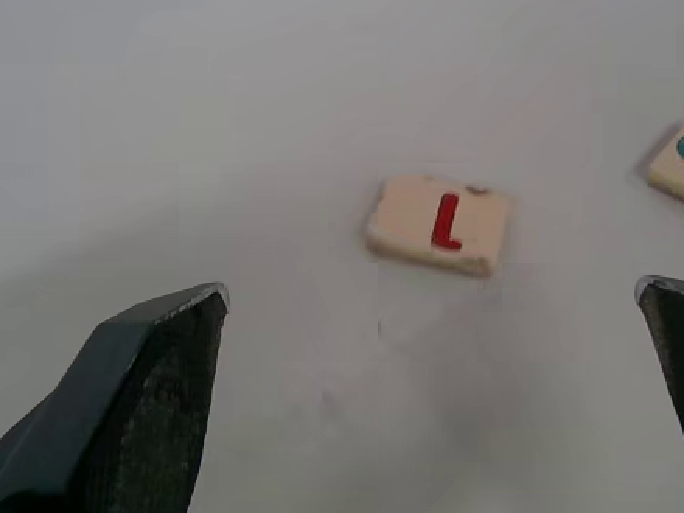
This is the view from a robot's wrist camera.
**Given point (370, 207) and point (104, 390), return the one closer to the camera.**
Point (104, 390)

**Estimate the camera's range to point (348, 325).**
149 millimeters

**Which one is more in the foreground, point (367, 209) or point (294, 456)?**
Point (294, 456)

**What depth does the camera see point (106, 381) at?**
66 millimeters

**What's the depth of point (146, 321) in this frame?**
75 millimeters

